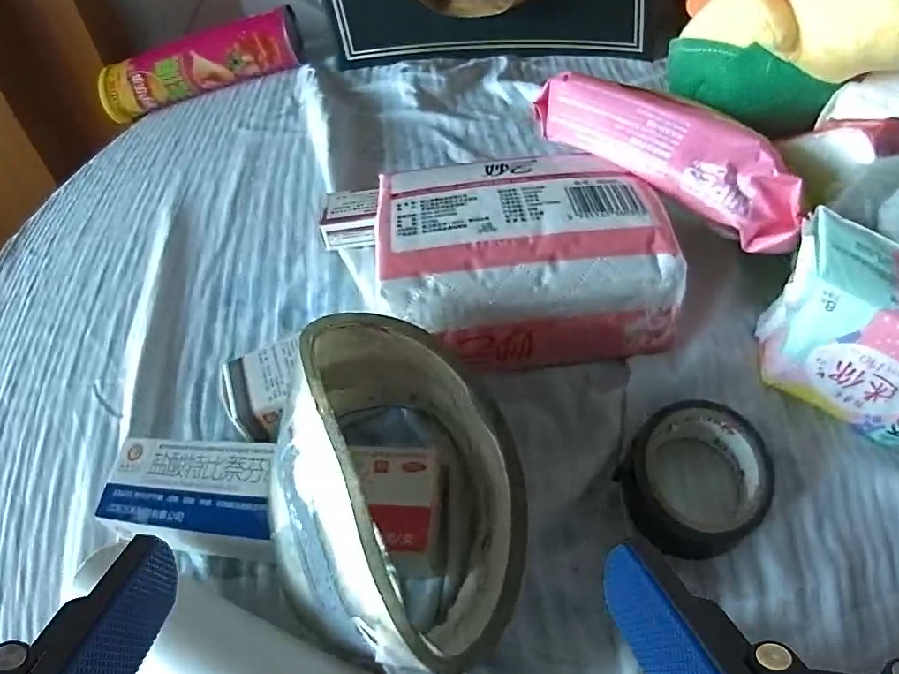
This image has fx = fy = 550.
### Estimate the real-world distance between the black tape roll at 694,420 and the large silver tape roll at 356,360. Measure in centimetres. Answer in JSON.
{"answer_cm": 12.2}

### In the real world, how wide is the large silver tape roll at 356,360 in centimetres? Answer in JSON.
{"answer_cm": 7.7}

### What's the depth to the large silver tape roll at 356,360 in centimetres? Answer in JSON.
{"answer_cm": 17.8}

